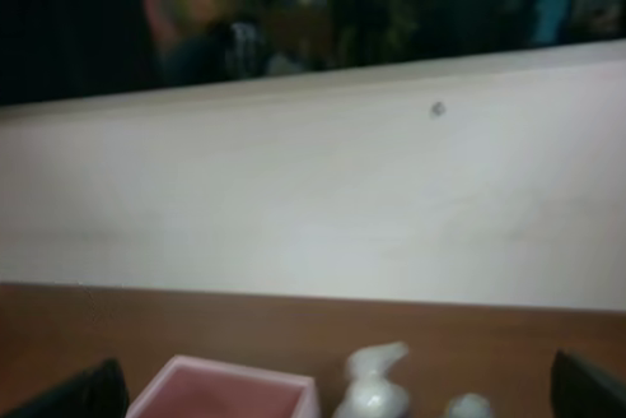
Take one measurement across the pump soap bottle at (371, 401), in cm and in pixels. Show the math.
Physical span ≈ 6.9 cm
Edges: (341, 402), (409, 400)
Span in pixels = sqrt((409 - 341)^2 + (402 - 400)^2) = 68 px
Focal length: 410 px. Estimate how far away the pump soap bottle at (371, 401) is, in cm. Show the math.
Distance = focal length * physical span / span in pixels = 410 * 6.9 / 68 = 41.6 cm
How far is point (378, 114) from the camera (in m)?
0.609
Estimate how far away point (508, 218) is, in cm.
62.8
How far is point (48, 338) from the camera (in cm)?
76.0
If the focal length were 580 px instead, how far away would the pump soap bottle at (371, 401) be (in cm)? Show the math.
Distance = focal length * physical span / span in pixels = 580 * 6.9 / 68 = 58.9 cm
